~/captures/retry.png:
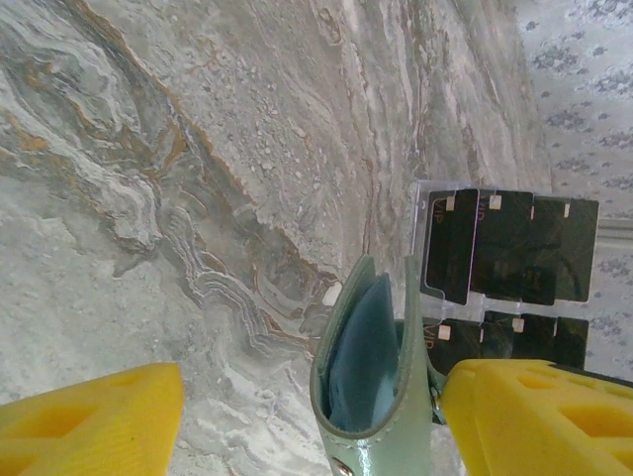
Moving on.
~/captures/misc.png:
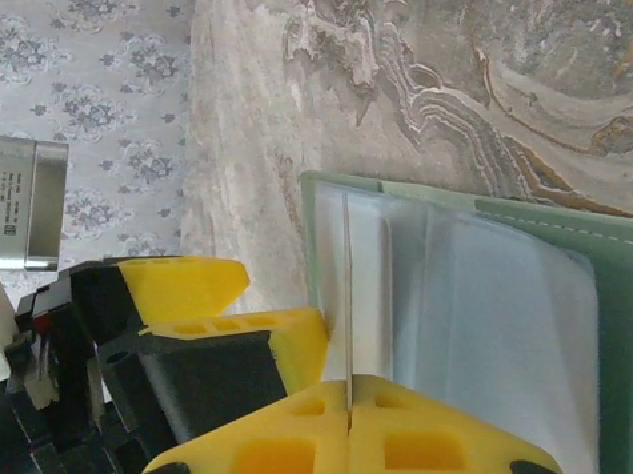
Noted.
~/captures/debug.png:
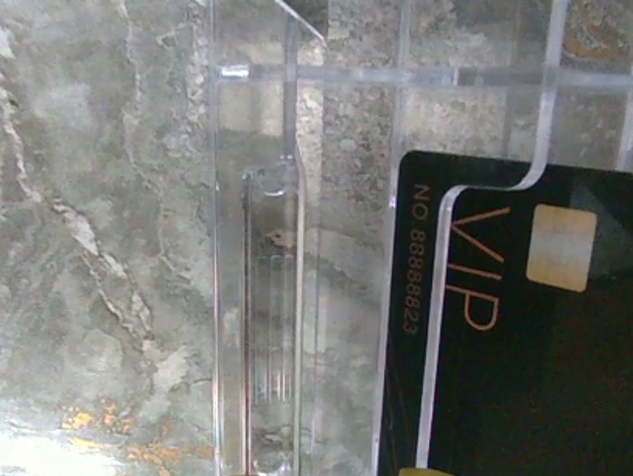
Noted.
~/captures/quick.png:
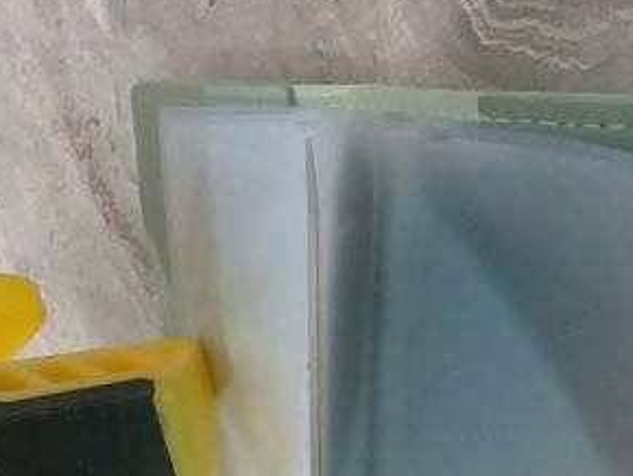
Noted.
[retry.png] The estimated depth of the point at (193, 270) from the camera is 17 cm.
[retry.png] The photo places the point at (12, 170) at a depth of 12 cm.
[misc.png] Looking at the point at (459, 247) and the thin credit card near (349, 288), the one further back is the thin credit card near (349, 288).
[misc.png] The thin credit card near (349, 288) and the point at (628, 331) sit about 10 cm from each other.
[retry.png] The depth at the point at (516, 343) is 32 cm.
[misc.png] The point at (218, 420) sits 15 cm from the camera.
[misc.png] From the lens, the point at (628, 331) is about 9 cm away.
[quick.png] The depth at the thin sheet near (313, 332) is 14 cm.
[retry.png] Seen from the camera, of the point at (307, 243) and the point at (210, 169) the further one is the point at (307, 243).
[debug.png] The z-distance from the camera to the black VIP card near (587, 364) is 8 cm.
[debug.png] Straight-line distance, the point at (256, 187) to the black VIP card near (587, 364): 7 cm.
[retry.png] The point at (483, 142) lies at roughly 42 cm from the camera.
